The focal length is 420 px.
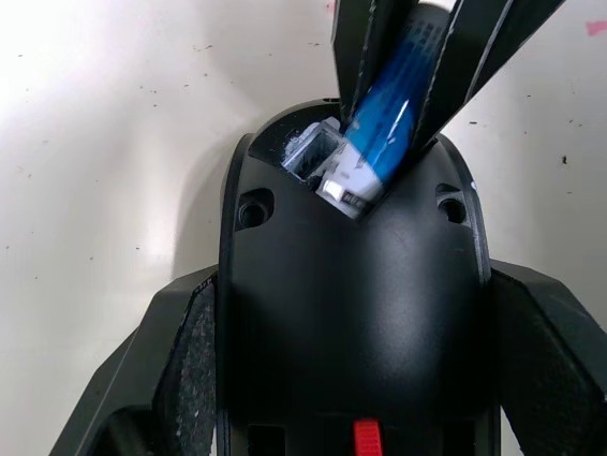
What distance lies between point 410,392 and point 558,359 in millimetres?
26

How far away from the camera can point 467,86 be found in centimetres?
7.6

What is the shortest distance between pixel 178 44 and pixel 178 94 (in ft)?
0.06

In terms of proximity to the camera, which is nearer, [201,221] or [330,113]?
[330,113]

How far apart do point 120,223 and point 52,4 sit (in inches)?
3.17

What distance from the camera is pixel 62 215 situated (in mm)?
112

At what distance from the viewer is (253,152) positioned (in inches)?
3.55

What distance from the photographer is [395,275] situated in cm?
8.2

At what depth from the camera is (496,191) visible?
11.3cm

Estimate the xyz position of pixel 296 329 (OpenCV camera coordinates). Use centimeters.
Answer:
(-0.1, 1.9, 7.9)

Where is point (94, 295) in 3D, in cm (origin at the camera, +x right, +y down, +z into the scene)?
(-5.2, 1.7, 10.5)

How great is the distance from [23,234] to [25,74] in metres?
0.05

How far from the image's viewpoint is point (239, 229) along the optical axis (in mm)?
86

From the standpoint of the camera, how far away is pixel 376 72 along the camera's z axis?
88mm

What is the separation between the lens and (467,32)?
0.07 m

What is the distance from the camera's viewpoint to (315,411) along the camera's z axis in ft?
0.25

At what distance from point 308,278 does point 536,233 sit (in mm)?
66

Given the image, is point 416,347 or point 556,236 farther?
point 556,236

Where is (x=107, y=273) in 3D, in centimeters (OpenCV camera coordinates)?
(-4.9, 1.1, 10.7)

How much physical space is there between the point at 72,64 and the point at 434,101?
4.24 inches

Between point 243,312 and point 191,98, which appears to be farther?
point 191,98
